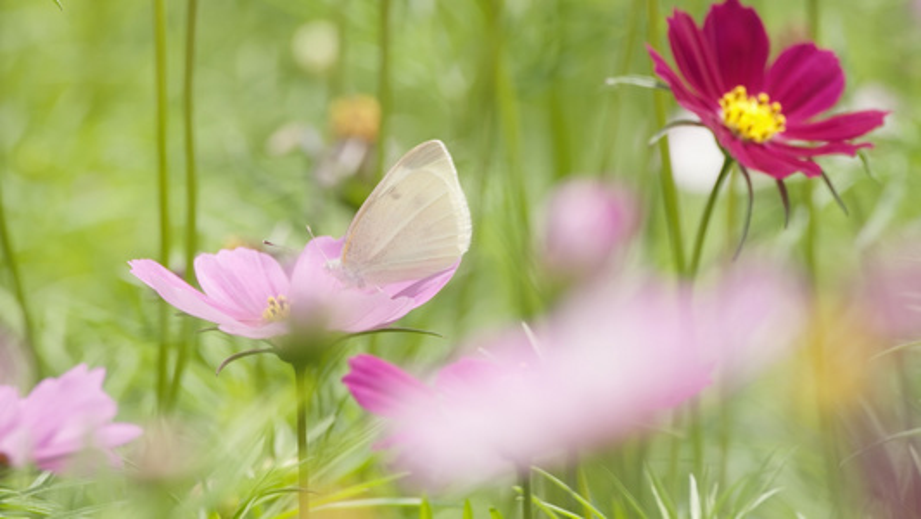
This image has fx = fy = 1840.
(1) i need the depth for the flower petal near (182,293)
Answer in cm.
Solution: about 28.9 cm
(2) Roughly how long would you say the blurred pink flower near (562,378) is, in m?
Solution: about 0.076 m
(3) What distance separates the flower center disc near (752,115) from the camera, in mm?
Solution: about 376 mm
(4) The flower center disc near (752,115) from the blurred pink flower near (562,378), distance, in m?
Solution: about 0.083 m
